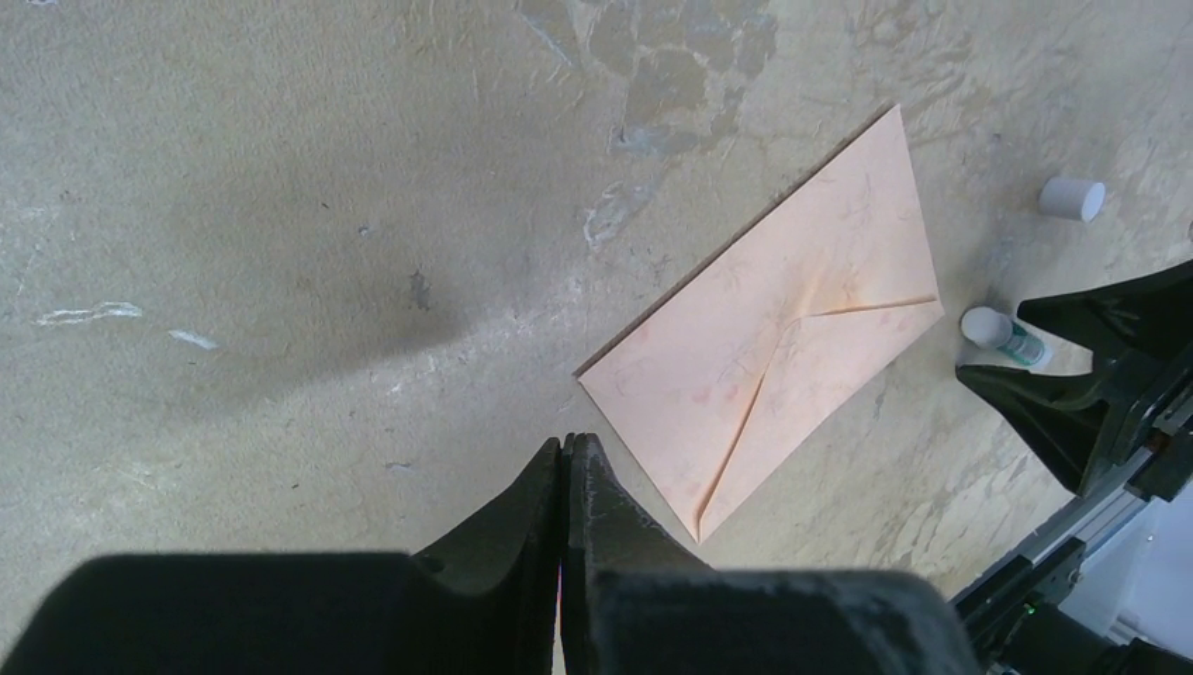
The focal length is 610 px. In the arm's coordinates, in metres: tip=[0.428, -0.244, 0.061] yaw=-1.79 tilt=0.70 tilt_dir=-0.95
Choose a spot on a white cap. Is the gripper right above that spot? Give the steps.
White cap: at (1071, 196)
Spot straight below the gripper: (504, 376)
Error right in the picture ≈ 0.296 m
Error up in the picture ≈ 0.043 m
Picture right, in the arm's axes = (cos(yaw), sin(yaw)) = (cos(-1.79), sin(-1.79)) = (-0.217, -0.976)
Picture up, in the arm's axes = (-sin(yaw), cos(yaw)) = (0.976, -0.217)
Move = error right · picture right + error up · picture up = 0.296 · (-0.217, -0.976) + 0.043 · (0.976, -0.217) = (-0.022, -0.298) m
New position = tip + move = (0.428, -0.244) + (-0.022, -0.298) = (0.406, -0.542) m
Length of the move = √((-0.022)² + (-0.298)²) = 0.299 m
Lined up (within 0.02 m)? 0.299 ≥ 0.02, so no
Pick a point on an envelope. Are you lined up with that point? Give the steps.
Envelope: at (722, 380)
Spot straight below the gripper: (504, 376)
Error right in the picture ≈ 0.088 m
Error up in the picture ≈ -0.019 m
Picture right, in the arm's axes = (cos(yaw), sin(yaw)) = (cos(-1.79), sin(-1.79)) = (-0.217, -0.976)
Picture up, in the arm's axes = (-sin(yaw), cos(yaw)) = (0.976, -0.217)
Move = error right · picture right + error up · picture up = 0.088 · (-0.217, -0.976) + (-0.019) · (0.976, -0.217) = (-0.038, -0.082) m
New position = tip + move = (0.428, -0.244) + (-0.038, -0.082) = (0.390, -0.326) m
Length of the move = √((-0.038)² + (-0.082)²) = 0.090 m
Lined up (within 0.02 m)? 0.090 ≥ 0.02, so no
